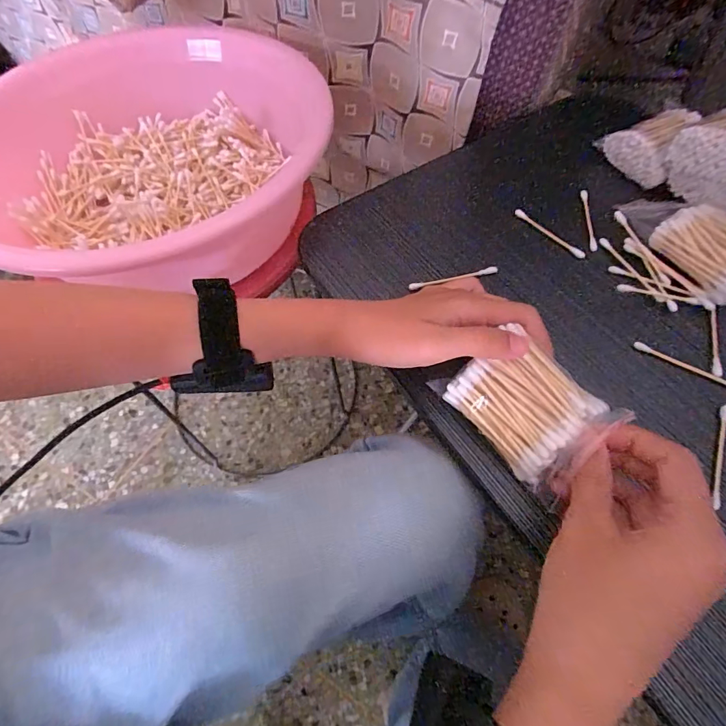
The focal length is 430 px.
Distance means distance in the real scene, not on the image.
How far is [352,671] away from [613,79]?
2.548 feet

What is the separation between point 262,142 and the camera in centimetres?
49.4

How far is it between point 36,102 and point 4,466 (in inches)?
24.96

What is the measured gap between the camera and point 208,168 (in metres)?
0.46

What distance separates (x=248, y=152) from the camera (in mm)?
468

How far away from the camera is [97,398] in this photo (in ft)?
2.77

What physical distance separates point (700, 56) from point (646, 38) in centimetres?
5.0

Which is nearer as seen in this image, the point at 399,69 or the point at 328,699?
the point at 399,69

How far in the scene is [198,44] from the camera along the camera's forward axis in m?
0.47

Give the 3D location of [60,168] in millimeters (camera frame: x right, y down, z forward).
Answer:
(-332, -213, 469)

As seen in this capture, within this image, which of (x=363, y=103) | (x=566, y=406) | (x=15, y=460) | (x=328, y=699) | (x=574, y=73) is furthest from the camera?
(x=15, y=460)

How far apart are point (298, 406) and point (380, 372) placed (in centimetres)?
17.4

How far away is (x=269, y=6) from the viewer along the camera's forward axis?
44.1 cm

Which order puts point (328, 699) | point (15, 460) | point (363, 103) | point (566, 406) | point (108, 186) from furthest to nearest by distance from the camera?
1. point (15, 460)
2. point (328, 699)
3. point (363, 103)
4. point (108, 186)
5. point (566, 406)

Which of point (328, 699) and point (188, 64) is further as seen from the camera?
point (328, 699)

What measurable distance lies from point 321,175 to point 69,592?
603mm

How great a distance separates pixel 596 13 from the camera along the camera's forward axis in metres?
0.37

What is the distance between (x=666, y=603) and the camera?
16.5 centimetres

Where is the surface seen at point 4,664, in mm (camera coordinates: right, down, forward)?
(-206, 174, 247)

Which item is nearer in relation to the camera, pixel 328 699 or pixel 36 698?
pixel 36 698

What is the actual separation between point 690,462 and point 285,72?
48.1cm

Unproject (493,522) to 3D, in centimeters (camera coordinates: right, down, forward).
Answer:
(7.9, 9.7, 26.1)

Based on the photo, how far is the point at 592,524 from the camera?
0.635ft
